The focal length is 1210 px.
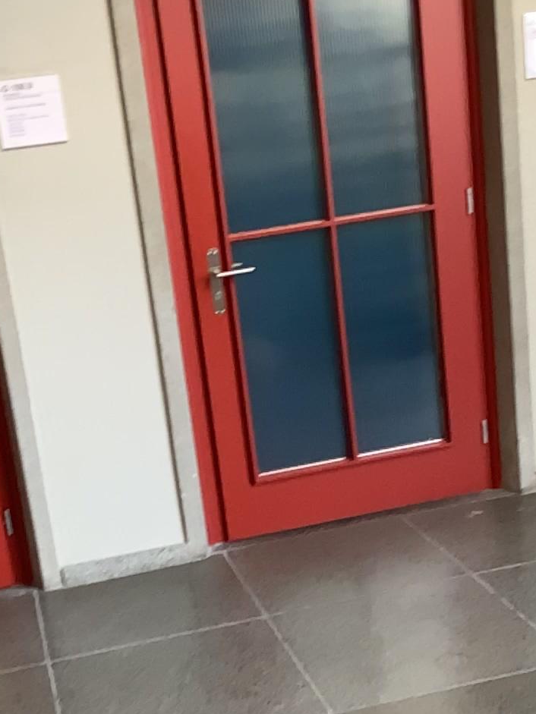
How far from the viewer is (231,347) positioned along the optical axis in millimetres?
4295

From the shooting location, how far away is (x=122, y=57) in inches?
157

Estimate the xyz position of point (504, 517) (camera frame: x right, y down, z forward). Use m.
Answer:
(0.86, 0.59, 4.40)

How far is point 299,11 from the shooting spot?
417cm

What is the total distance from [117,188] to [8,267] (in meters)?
0.44

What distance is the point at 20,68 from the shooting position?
3890 millimetres

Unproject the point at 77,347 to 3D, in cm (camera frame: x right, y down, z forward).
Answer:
(-64, -3, 409)

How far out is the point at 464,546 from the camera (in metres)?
4.16

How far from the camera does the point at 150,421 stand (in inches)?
166

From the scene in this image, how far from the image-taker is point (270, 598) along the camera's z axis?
3.89 metres

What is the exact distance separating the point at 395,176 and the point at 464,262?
401mm

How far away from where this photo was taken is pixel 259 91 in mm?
4197

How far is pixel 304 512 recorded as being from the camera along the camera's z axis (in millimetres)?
4468

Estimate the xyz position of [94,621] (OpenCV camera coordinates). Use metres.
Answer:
(-0.56, 0.85, 3.87)
